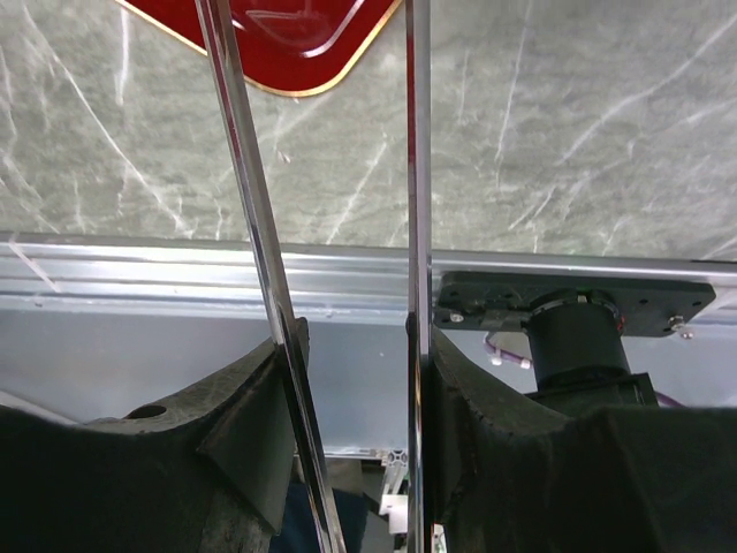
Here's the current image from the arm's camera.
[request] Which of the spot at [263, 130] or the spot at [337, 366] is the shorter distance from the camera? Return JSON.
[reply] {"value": "spot at [263, 130]"}
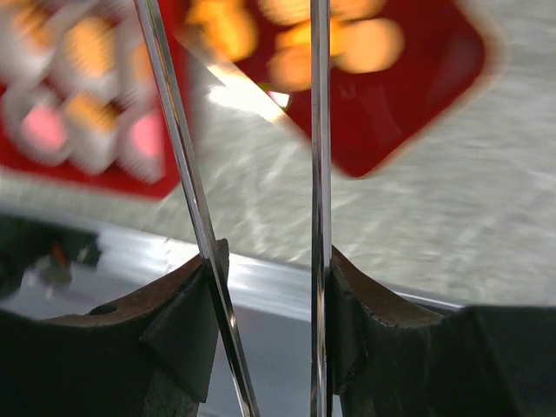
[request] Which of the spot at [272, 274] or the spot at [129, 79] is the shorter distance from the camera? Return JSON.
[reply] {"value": "spot at [129, 79]"}
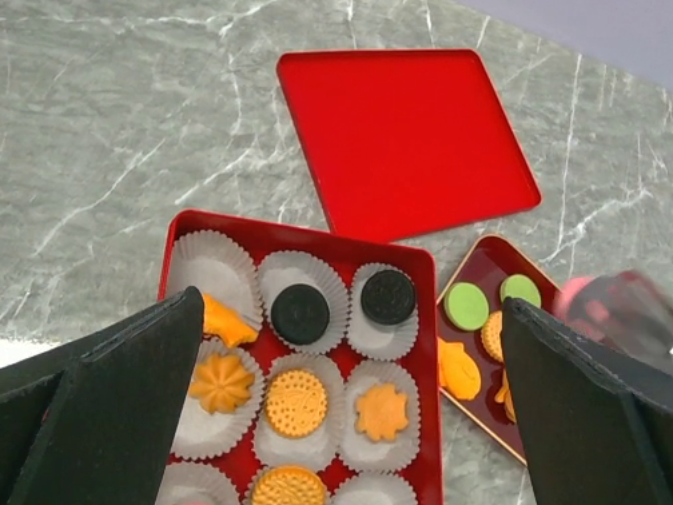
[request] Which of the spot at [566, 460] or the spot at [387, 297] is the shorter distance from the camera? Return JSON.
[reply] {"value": "spot at [566, 460]"}
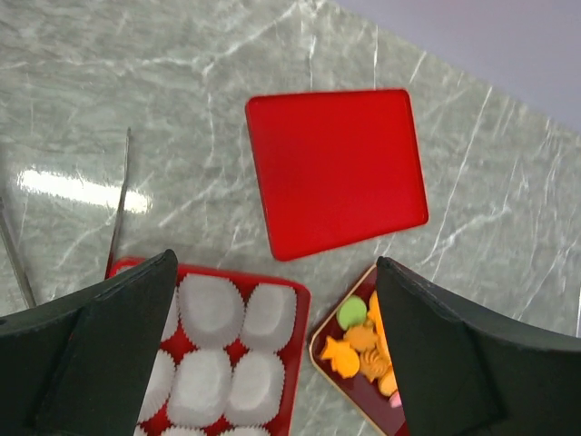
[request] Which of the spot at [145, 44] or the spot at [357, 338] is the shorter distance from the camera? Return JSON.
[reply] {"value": "spot at [145, 44]"}
